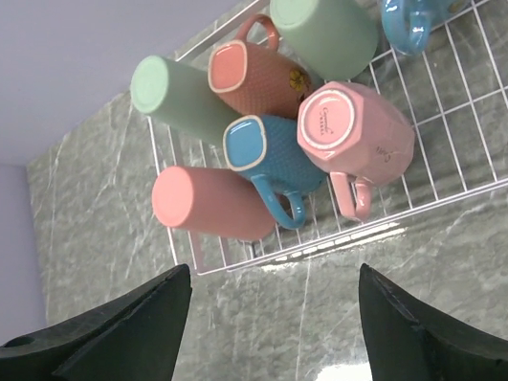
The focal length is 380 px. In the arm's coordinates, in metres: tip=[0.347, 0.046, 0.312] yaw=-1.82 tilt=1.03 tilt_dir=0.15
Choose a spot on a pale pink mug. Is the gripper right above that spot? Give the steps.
Pale pink mug: at (353, 134)
Going straight down, the gripper lands at: (437, 252)
Error right in the image ≈ -0.027 m
Error up in the image ≈ 0.093 m
Image right, in the arm's axes = (cos(yaw), sin(yaw)) = (cos(-1.82), sin(-1.82)) = (-0.247, -0.969)
Image up, in the arm's axes = (-sin(yaw), cos(yaw)) = (0.969, -0.247)
Move = error right · image right + error up · image up = -0.027 · (-0.247, -0.969) + 0.093 · (0.969, -0.247) = (0.097, 0.003) m
Target = tip + move = (0.347, 0.046) + (0.097, 0.003) = (0.444, 0.049) m
Length of the move = √(0.097² + 0.003²) = 0.097 m
Lined up (within 0.02 m)? 0.097 ≥ 0.02, so no
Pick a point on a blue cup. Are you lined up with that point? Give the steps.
Blue cup: at (262, 148)
Going straight down, the gripper lands at: (437, 252)
Error right in the image ≈ -0.117 m
Error up in the image ≈ 0.095 m
Image right, in the arm's axes = (cos(yaw), sin(yaw)) = (cos(-1.82), sin(-1.82)) = (-0.247, -0.969)
Image up, in the arm's axes = (-sin(yaw), cos(yaw)) = (0.969, -0.247)
Move = error right · image right + error up · image up = -0.117 · (-0.247, -0.969) + 0.095 · (0.969, -0.247) = (0.121, 0.090) m
Target = tip + move = (0.347, 0.046) + (0.121, 0.090) = (0.468, 0.136) m
Length of the move = √(0.121² + 0.090²) = 0.151 m
Lined up (within 0.02 m)? 0.151 ≥ 0.02, so no
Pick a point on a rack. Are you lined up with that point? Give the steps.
Rack: at (492, 93)
Going straight down, the gripper lands at: (437, 252)
Error right in the image ≈ 0.055 m
Error up in the image ≈ 0.160 m
Image right, in the arm's axes = (cos(yaw), sin(yaw)) = (cos(-1.82), sin(-1.82)) = (-0.247, -0.969)
Image up, in the arm's axes = (-sin(yaw), cos(yaw)) = (0.969, -0.247)
Move = error right · image right + error up · image up = 0.055 · (-0.247, -0.969) + 0.160 · (0.969, -0.247) = (0.141, -0.093) m
Target = tip + move = (0.347, 0.046) + (0.141, -0.093) = (0.488, -0.047) m
Length of the move = √(0.141² + (-0.093)²) = 0.169 m
Lined up (within 0.02 m)? 0.169 ≥ 0.02, so no
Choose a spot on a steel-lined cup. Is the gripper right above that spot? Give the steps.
Steel-lined cup: at (170, 91)
Going straight down, the gripper lands at: (437, 252)
Error right in the image ≈ -0.216 m
Error up in the image ≈ 0.162 m
Image right, in the arm's axes = (cos(yaw), sin(yaw)) = (cos(-1.82), sin(-1.82)) = (-0.247, -0.969)
Image up, in the arm's axes = (-sin(yaw), cos(yaw)) = (0.969, -0.247)
Move = error right · image right + error up · image up = -0.216 · (-0.247, -0.969) + 0.162 · (0.969, -0.247) = (0.210, 0.169) m
Target = tip + move = (0.347, 0.046) + (0.210, 0.169) = (0.557, 0.215) m
Length of the move = √(0.210² + 0.169²) = 0.270 m
Lined up (within 0.02 m)? 0.270 ≥ 0.02, so no
